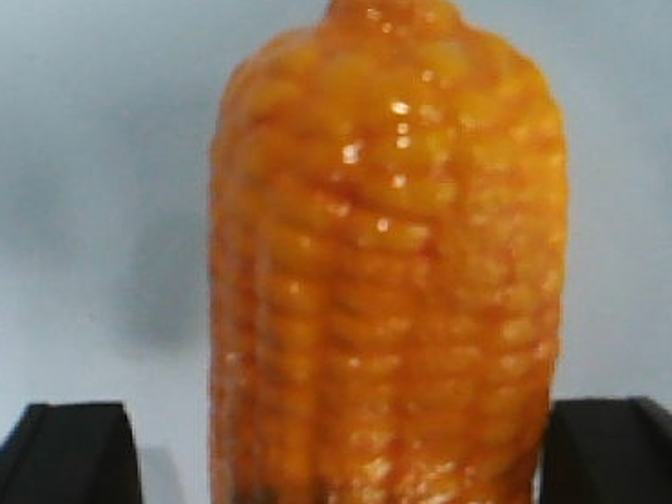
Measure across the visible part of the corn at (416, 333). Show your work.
Real size ≈ 4.1 cm
Edge pixels: (211, 333), (560, 333)
Size in pixels = 560 - 211 = 349 px
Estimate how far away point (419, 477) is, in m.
0.099
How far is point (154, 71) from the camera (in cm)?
14.1
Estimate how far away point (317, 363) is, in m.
0.095
